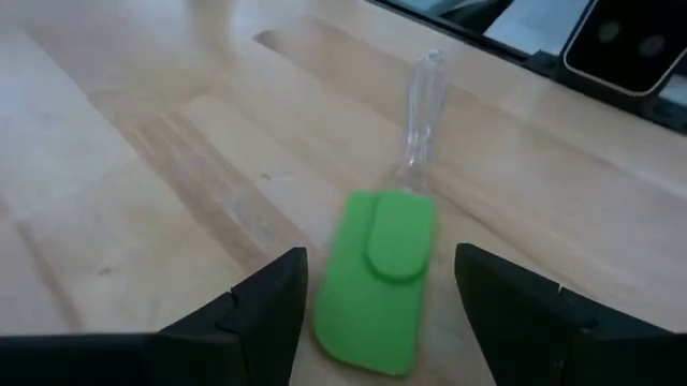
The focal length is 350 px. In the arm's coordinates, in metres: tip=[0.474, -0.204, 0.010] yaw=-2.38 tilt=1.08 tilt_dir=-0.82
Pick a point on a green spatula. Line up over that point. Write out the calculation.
Green spatula: pixel (368, 303)
Spot straight below the gripper: (376, 270)
Error right in the picture ≈ -0.003 m
Error up in the picture ≈ -0.011 m
Picture right, in the arm's axes = (cos(yaw), sin(yaw)) = (cos(-2.38), sin(-2.38)) = (-0.724, -0.690)
Picture up, in the arm's axes = (-sin(yaw), cos(yaw)) = (0.690, -0.724)
Move = error right · picture right + error up · picture up = -0.003 · (-0.724, -0.690) + (-0.011) · (0.690, -0.724) = (-0.005, 0.010) m
Goal = tip + move = (0.474, -0.204) + (-0.005, 0.010) = (0.469, -0.194) m
Length of the move = √((-0.005)² + 0.010²) = 0.011 m
Already lined up (within 0.02 m)? 0.011 < 0.02, so yes
